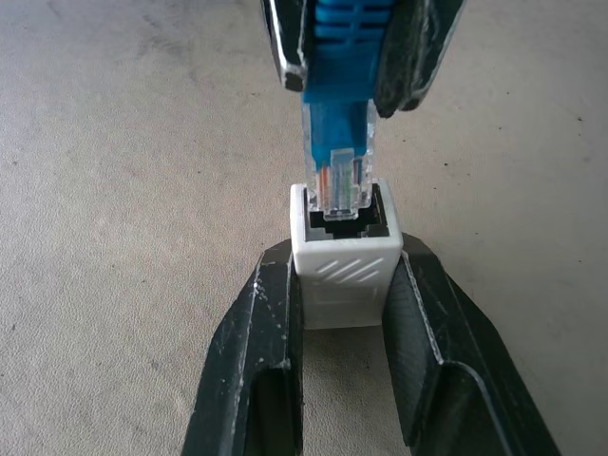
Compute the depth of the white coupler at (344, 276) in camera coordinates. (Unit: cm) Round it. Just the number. 8
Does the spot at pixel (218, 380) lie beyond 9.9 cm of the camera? No.
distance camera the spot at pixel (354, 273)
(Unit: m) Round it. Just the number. 0.08
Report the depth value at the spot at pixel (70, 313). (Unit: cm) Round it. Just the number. 9
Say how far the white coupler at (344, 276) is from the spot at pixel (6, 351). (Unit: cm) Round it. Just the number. 8
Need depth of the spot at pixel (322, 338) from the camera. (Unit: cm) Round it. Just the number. 9
